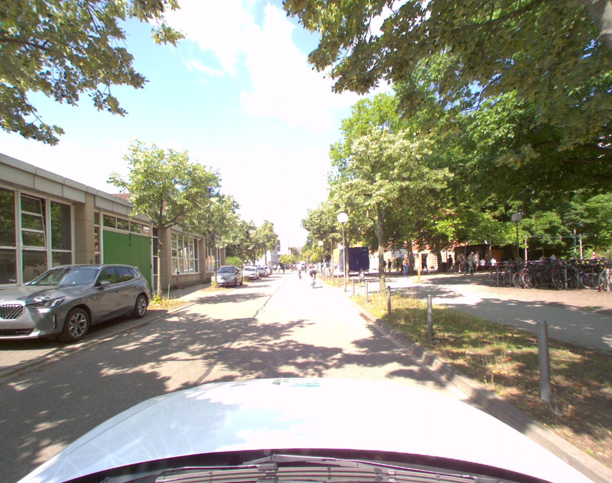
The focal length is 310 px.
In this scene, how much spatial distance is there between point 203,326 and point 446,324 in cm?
574

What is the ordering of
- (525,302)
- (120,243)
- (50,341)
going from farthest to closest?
(120,243)
(525,302)
(50,341)

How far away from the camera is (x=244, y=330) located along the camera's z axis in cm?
692

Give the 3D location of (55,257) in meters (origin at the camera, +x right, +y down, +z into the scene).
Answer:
(-9.77, 0.64, 11.47)

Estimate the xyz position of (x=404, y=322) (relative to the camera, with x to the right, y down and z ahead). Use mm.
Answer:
(2273, 1876, 7159)

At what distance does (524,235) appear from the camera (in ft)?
86.3

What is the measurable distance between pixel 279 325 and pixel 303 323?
25.5 inches

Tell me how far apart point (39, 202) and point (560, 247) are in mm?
38495

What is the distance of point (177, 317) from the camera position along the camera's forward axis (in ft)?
30.7

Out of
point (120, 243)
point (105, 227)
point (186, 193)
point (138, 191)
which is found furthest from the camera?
point (120, 243)

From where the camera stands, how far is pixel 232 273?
21.8 meters

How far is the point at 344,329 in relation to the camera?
711cm

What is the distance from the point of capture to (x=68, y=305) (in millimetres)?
6004

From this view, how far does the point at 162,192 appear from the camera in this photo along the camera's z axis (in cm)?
1162

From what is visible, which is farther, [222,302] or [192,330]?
[222,302]

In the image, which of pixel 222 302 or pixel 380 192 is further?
pixel 222 302

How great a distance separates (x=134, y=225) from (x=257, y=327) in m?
16.4

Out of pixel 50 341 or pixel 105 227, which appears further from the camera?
pixel 105 227

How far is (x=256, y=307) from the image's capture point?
1078cm

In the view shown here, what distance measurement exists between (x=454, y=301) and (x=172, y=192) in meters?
10.5

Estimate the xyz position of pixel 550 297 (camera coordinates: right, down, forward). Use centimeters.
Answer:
(756, 174, 977)

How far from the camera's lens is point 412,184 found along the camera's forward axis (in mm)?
9438

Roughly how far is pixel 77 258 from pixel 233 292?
8127mm
